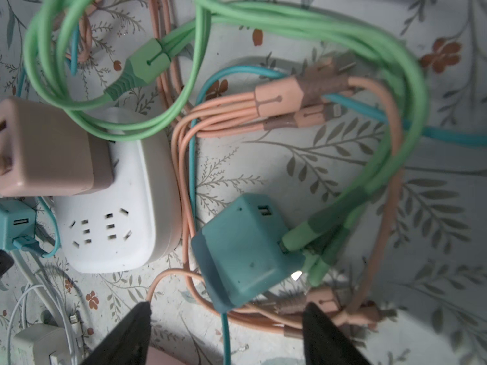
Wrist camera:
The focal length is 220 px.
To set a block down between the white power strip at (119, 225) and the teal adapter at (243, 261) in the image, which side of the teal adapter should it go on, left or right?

left

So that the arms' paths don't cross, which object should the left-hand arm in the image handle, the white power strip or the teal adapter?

the white power strip

